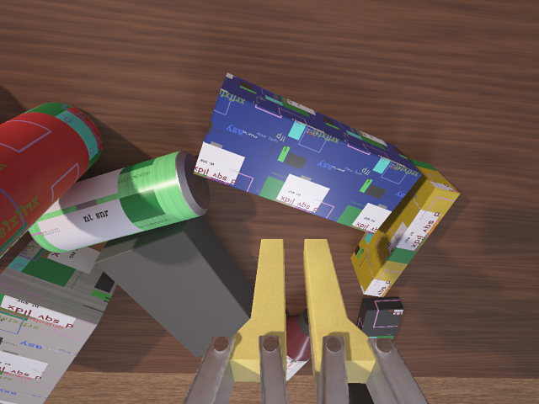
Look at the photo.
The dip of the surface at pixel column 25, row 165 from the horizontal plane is 90 deg.
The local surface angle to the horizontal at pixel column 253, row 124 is 0 deg.
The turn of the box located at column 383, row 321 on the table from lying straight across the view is 88 deg.
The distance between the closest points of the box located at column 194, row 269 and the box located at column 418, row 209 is 12 centimetres.
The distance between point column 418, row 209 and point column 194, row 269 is 19 centimetres.
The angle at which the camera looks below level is 55 deg.
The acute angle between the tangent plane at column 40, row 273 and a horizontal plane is 90 deg.
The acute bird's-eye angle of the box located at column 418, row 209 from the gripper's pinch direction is 74 deg.
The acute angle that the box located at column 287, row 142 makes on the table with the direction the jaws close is 25 deg.
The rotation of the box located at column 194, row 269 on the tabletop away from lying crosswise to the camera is 68 deg.
